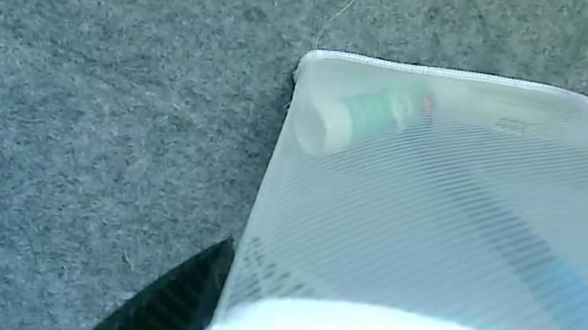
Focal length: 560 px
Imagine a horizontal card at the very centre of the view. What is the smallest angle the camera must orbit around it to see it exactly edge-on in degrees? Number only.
85
